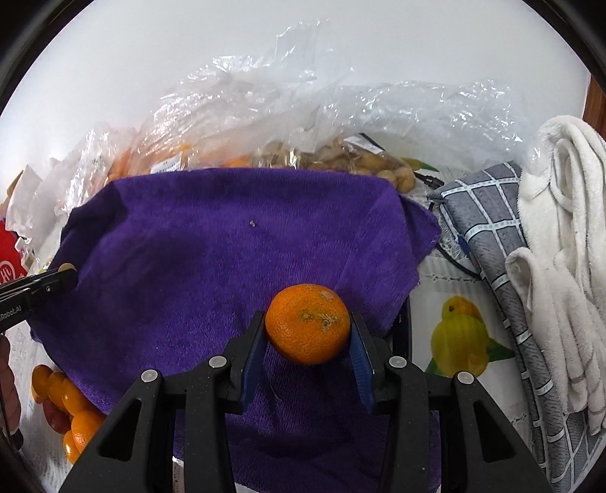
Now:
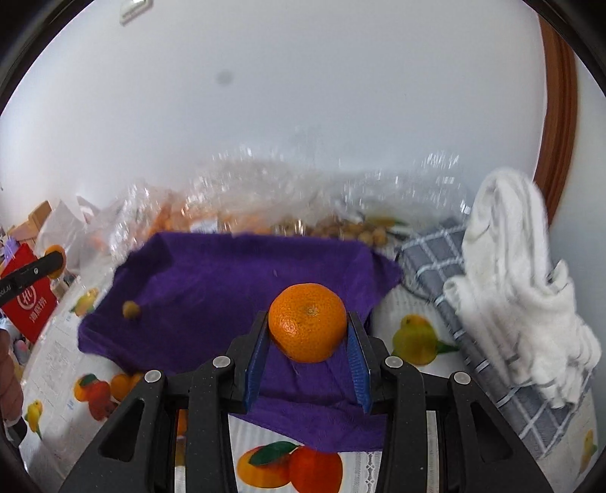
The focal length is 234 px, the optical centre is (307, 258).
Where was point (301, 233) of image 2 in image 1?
[294, 165]
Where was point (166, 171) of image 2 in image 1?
[132, 109]
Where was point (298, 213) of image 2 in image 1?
[290, 138]
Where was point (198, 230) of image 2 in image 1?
[159, 171]
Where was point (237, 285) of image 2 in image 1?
[196, 243]
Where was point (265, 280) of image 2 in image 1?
[236, 235]
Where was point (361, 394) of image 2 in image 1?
on the gripper
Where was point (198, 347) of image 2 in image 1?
[137, 340]
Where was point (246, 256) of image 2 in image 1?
[214, 201]
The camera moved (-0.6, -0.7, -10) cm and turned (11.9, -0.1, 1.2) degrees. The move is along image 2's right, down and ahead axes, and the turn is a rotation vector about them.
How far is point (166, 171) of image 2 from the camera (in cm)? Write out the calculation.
In image 1: (132, 109)
Lens distortion: too large to triangulate
Depth ≈ 38.9 cm
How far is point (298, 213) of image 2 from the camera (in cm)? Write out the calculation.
In image 1: (290, 138)
Lens distortion: too large to triangulate
Depth ≈ 30.9 cm
